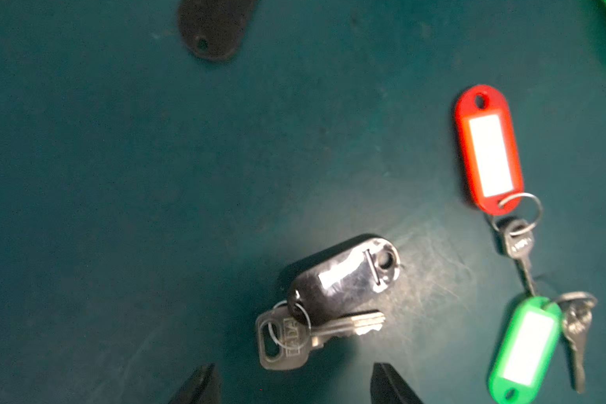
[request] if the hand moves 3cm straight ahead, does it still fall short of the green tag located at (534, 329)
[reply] No.
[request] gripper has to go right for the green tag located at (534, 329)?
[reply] Yes.
